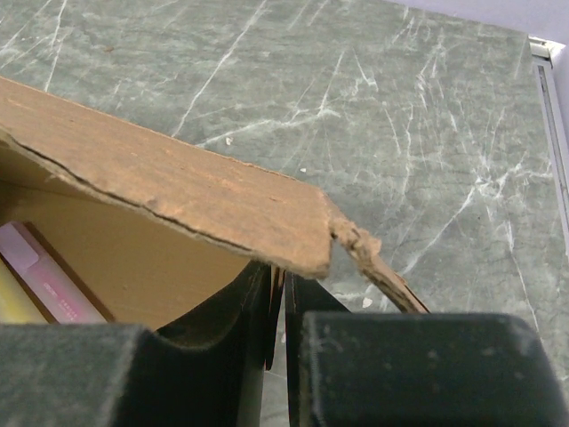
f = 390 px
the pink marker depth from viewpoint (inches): 11.3
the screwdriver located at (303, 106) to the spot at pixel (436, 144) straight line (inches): No screwdriver in this image.
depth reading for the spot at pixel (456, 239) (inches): 14.0
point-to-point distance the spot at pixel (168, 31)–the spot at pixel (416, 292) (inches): 14.6
